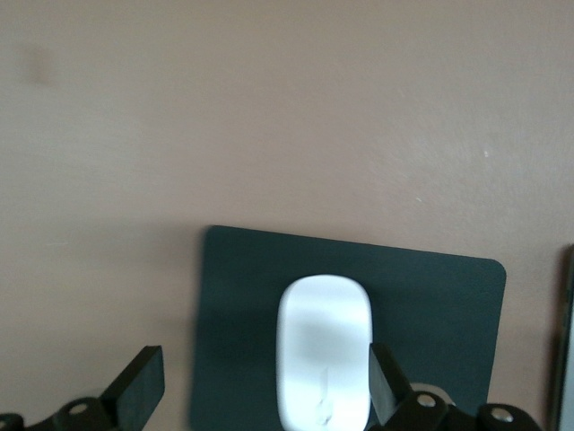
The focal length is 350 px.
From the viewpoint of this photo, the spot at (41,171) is 26.8 centimetres away.
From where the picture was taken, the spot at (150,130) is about 25.4 centimetres away.
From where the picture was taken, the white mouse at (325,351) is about 23.5 centimetres away.
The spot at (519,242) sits 22.5 centimetres from the camera.
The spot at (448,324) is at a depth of 23.4 centimetres.
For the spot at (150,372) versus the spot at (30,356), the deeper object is the spot at (30,356).
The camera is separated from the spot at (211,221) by 25.3 centimetres.
